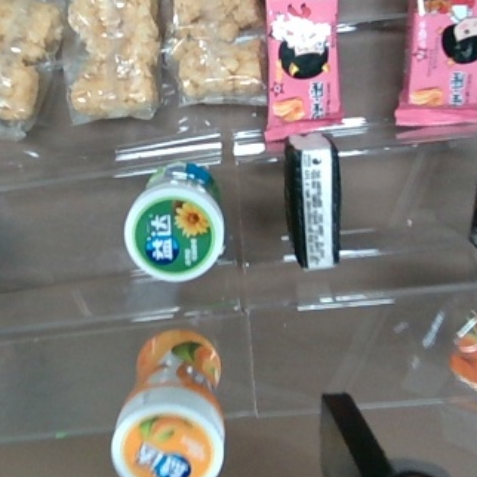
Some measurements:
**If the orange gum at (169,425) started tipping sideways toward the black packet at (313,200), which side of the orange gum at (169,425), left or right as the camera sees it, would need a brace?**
Right.

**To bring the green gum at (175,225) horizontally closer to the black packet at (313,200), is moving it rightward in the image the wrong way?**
No.

